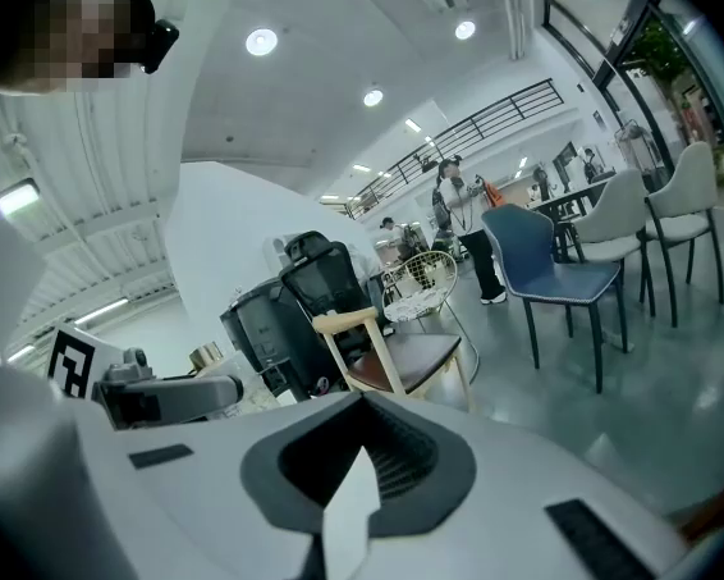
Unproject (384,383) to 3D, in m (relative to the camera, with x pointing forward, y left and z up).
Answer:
(0.574, -0.071, -0.298)

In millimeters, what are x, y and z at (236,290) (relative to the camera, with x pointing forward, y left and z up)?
(1498, 1084, 7)

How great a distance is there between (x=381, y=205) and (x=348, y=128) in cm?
260.7

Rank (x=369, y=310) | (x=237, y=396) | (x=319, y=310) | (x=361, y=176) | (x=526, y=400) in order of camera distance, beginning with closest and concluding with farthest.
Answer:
(x=237, y=396) < (x=369, y=310) < (x=526, y=400) < (x=319, y=310) < (x=361, y=176)

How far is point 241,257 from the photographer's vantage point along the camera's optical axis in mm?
2374

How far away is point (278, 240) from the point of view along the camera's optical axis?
8.877 feet

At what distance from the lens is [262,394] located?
0.500ft

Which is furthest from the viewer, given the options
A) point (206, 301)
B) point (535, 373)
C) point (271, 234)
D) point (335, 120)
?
point (335, 120)

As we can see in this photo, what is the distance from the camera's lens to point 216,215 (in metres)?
2.262

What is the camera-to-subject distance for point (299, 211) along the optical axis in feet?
10.966

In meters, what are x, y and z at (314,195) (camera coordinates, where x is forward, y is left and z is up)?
(6.953, 1.843, 3.651)

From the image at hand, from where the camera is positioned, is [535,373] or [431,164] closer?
[535,373]

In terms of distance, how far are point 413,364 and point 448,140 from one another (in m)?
6.184

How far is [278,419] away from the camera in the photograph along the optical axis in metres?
0.067

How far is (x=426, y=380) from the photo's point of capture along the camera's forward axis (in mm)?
533

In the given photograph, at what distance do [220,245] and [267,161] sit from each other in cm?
482.5

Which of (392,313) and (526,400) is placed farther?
(392,313)

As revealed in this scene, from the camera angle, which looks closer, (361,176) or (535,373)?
(535,373)

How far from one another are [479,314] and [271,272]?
8.952 feet

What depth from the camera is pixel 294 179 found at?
20.483ft

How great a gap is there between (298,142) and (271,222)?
4021mm

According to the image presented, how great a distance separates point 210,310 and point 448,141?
6422mm

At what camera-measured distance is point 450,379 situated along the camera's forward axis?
1.045 meters
